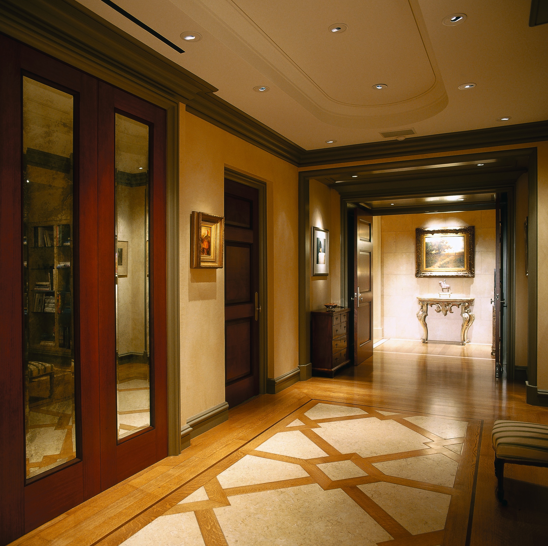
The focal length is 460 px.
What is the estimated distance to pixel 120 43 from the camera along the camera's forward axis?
2.83 m

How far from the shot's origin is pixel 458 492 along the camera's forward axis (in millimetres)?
2907

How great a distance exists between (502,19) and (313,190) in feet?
11.3

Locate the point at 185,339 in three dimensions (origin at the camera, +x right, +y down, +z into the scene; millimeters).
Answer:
(-706, 530, 3649)

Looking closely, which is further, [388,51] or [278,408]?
[278,408]

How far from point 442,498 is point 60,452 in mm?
2271

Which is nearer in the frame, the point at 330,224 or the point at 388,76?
the point at 388,76

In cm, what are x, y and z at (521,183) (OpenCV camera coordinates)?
(313, -113, 594)

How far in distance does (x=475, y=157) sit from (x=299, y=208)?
2066 millimetres

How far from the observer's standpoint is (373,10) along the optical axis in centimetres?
288

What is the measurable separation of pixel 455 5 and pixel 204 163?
2.14 metres

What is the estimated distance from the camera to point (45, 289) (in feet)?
8.23

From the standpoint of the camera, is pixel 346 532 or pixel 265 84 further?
pixel 265 84

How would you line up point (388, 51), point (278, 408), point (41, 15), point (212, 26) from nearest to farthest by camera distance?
point (41, 15) < point (212, 26) < point (388, 51) < point (278, 408)

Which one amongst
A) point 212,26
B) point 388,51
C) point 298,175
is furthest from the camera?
point 298,175

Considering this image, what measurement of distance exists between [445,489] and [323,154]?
3.96m

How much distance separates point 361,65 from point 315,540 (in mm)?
3315

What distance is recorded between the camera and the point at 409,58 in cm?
357

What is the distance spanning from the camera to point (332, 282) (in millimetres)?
6836

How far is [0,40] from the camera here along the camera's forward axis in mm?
2231

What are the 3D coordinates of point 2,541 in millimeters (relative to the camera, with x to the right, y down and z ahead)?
(-1330, 1313, 2212)

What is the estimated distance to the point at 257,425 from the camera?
411 cm

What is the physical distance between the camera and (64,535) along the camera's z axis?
7.67ft
